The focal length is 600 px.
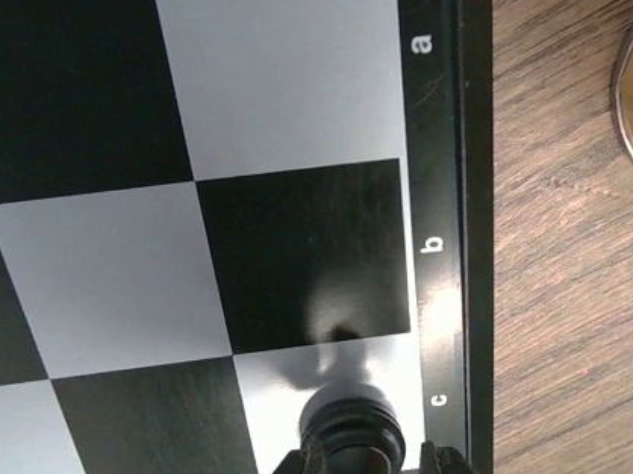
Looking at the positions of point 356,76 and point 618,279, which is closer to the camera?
point 356,76

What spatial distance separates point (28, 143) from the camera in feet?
0.296

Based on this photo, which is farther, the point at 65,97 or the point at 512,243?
the point at 512,243

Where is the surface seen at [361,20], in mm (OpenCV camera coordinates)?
(6, -30, 84)

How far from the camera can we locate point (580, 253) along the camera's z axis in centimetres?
11.7

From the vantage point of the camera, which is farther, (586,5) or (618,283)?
(618,283)

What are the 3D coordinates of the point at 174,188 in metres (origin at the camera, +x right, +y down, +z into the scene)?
(-0.021, -0.007, 0.093)

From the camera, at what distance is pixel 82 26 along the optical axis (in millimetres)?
84

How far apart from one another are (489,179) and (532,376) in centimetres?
5.6

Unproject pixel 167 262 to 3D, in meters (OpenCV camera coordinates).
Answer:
(-0.024, 0.004, 0.098)

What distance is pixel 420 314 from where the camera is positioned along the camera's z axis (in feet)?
0.336

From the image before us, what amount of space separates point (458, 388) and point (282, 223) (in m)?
0.046

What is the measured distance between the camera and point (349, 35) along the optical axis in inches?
3.35

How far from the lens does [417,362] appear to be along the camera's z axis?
0.348ft

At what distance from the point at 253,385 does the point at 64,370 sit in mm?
32

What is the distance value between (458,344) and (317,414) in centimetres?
2.9

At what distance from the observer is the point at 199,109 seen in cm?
8.9

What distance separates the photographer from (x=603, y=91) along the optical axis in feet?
0.344

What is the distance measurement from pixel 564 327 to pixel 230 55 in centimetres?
8.8

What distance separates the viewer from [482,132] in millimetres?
91

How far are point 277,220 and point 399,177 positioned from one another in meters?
0.020
